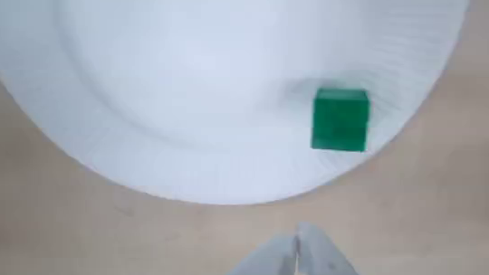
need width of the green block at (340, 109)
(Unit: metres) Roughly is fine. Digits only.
0.02

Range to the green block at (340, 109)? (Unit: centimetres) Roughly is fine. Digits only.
17

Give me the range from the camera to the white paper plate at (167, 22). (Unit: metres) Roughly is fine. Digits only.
0.18

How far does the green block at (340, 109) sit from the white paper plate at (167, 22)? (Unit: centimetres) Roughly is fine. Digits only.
7

